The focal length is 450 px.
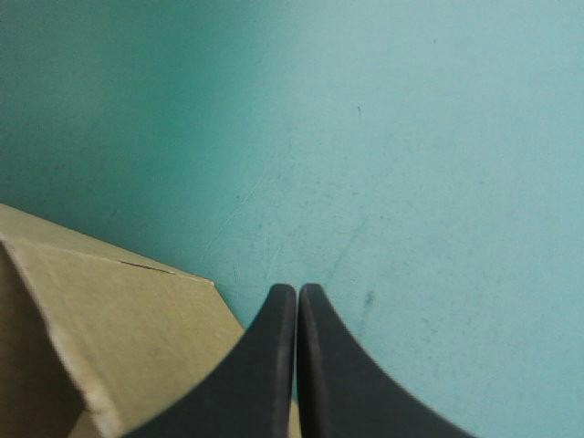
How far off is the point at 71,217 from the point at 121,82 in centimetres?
11.4

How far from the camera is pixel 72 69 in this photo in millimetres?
367

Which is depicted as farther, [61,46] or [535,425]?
[61,46]

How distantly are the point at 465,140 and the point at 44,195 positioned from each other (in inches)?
12.52

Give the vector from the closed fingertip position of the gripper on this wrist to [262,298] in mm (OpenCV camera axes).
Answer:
(-21, 38, 191)

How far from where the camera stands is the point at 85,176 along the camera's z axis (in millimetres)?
340

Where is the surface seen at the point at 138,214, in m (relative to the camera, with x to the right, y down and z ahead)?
(-0.112, 0.013, 0.331)

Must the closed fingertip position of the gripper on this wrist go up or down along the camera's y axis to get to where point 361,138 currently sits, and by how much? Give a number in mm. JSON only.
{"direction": "up", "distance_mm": 78}

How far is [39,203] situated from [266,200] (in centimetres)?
16.7

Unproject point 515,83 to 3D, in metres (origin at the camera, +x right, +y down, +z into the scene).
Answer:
(0.176, -0.090, 0.358)

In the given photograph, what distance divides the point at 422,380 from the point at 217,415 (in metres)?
0.267

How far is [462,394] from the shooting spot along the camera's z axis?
29.4cm

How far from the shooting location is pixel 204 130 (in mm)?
351

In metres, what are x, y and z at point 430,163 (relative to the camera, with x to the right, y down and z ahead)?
(0.105, -0.026, 0.340)

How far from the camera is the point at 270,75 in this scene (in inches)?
14.34

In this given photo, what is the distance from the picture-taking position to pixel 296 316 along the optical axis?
0.101 metres

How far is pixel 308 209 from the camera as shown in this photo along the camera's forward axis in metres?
0.331

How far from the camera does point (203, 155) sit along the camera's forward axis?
345mm

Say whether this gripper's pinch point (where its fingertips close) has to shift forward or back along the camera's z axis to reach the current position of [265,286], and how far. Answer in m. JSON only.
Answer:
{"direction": "forward", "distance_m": 0.193}

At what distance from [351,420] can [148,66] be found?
356 millimetres

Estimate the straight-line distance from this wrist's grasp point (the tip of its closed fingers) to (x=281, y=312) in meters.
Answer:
0.024

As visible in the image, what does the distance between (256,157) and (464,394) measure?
216 millimetres

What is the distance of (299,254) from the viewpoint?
0.322 m

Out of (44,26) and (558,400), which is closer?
(558,400)
